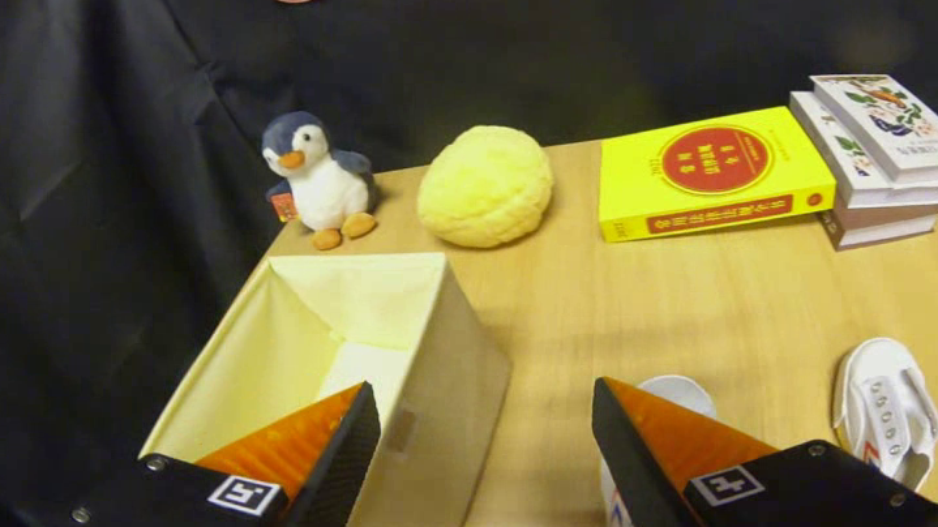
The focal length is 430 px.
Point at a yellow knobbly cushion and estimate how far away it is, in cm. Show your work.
Pixel: (485, 187)
Endpoints: (425, 172), (549, 203)
Span in pixels = sqrt((549 - 425)^2 + (203 - 172)^2) = 128 px
Real span: about 14.8 cm
Depth = focal length * real span / span in pixels = 430 * 14.8 / 128 = 49.7 cm
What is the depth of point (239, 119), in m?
0.90
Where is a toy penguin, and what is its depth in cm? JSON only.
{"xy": [318, 179], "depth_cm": 59.9}
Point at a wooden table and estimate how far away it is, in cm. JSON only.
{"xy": [727, 317], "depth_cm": 33.5}
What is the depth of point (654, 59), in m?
0.58
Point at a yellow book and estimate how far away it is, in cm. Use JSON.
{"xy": [712, 172], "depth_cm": 41.4}
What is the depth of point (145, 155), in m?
0.80
